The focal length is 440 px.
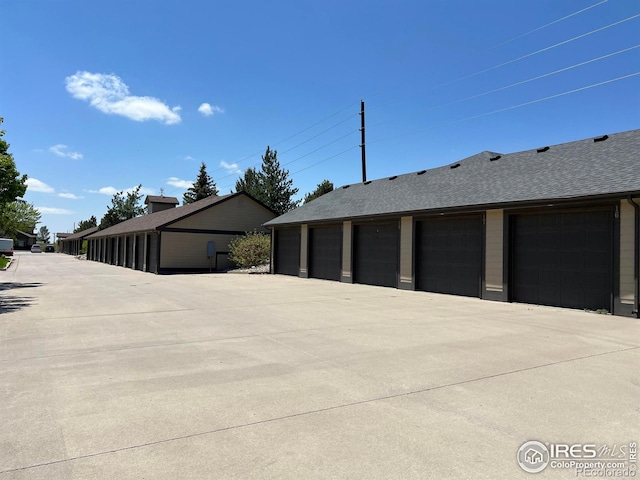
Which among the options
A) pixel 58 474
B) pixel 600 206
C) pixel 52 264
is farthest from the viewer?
pixel 52 264

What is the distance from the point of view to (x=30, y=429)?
3697 mm

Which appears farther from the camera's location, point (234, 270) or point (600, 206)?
point (234, 270)

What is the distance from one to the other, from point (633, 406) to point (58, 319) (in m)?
10.0

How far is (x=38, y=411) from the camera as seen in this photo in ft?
13.4

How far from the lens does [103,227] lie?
248 feet

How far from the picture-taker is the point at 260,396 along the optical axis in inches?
181

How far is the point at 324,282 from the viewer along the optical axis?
20688mm

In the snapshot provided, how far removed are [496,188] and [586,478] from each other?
12.9 meters

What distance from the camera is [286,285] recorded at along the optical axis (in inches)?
738

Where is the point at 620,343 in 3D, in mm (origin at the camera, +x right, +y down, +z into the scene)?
(5109, 1760, 7457)

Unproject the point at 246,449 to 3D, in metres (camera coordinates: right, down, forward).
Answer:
(-0.56, 1.61, 3.37)

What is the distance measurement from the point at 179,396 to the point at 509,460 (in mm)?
3160

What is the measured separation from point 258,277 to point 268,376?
18761mm

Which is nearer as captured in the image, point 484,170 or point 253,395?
point 253,395

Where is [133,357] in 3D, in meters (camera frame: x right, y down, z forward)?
(-2.63, 1.66, 6.18)

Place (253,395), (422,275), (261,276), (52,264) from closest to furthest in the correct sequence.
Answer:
(253,395) < (422,275) < (261,276) < (52,264)

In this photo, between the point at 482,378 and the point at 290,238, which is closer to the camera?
the point at 482,378

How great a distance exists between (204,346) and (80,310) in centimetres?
557

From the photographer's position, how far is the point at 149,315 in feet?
33.0

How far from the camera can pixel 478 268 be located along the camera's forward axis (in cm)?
1442

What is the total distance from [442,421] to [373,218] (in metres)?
14.9

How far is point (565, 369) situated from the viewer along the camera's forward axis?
5.73m
